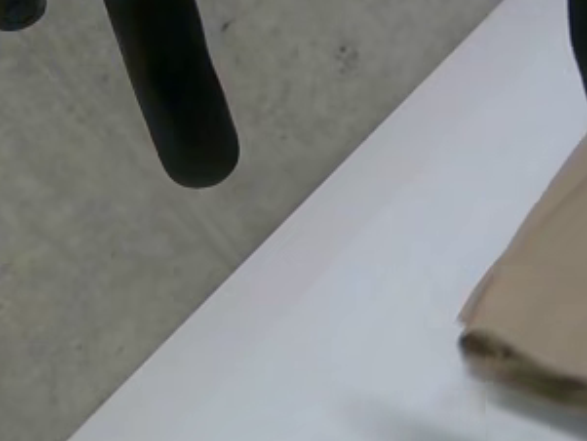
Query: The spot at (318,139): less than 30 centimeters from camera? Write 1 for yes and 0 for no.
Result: 0
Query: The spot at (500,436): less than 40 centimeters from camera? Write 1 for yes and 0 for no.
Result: 1
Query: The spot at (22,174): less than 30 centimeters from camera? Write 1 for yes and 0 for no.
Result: 0
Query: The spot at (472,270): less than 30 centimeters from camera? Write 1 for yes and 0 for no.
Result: 0
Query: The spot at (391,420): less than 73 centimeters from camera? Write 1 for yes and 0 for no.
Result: 1
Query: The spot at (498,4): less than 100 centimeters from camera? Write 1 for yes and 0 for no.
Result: 1
